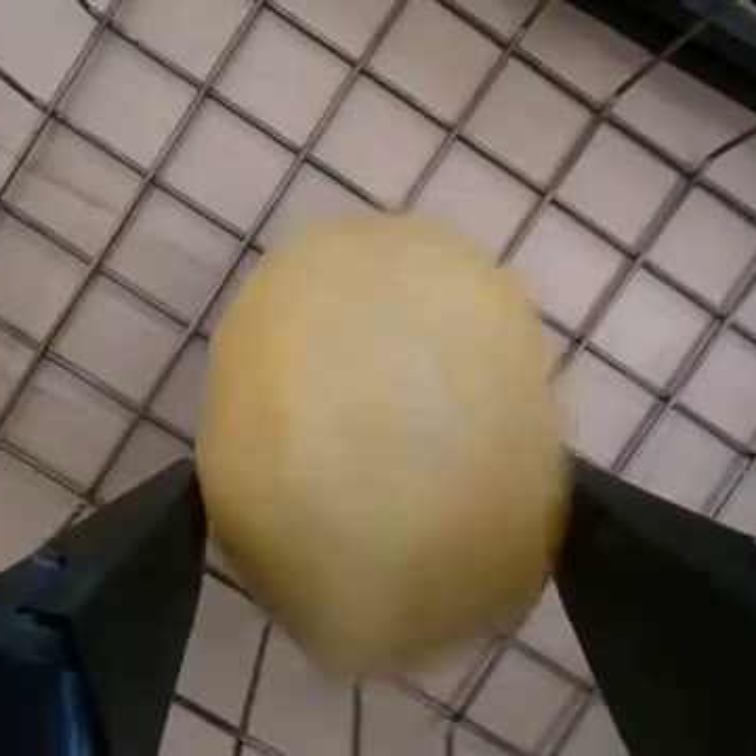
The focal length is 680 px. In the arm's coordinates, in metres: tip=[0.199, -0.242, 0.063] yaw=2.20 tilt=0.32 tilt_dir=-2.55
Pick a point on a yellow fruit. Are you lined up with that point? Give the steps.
Yellow fruit: pixel (379, 431)
Spot straight below the gripper: (371, 491)
Error right in the picture ≈ -0.002 m
Error up in the picture ≈ 0.013 m
Picture right, in the arm's axes = (cos(yaw), sin(yaw)) = (cos(2.20), sin(2.20)) = (-0.589, 0.808)
Picture up, in the arm's axes = (-sin(yaw), cos(yaw)) = (-0.808, -0.589)
Move = error right · picture right + error up · picture up = -0.002 · (-0.589, 0.808) + 0.013 · (-0.808, -0.589) = (-0.009, -0.009) m
Target = tip + move = (0.199, -0.242) + (-0.009, -0.009) = (0.190, -0.251) m
Distance to move = √((-0.009)² + (-0.009)²) = 0.013 m
Lined up (within 0.02 m)? 0.013 < 0.02, so yes
